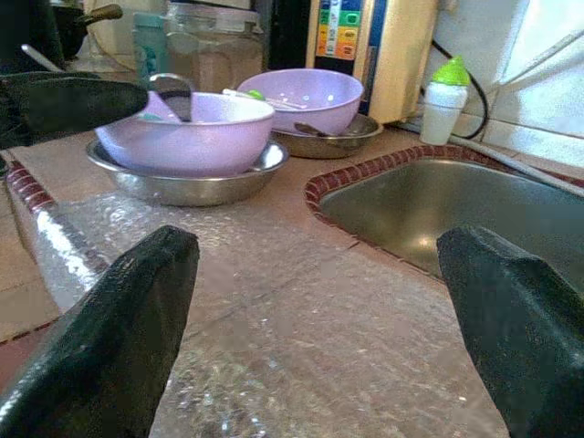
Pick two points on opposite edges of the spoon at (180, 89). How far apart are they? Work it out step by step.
Physical span ~ 2.2 cm
Endpoints: (165, 103), (189, 82)
Span in pixels = sqrt((189 - 165)**2 + (103 - 82)**2) = 32 px
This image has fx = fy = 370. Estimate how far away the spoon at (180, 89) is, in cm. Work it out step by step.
Depth = focal length * physical span / span in pixels = 370 * 2.2 / 32 = 25.4 cm
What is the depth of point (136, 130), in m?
0.245
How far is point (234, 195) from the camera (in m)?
0.280
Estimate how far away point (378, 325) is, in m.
0.185
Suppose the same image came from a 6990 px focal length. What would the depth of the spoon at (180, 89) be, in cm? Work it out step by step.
Depth = focal length * physical span / span in pixels = 6990 * 2.2 / 32 = 480.6 cm
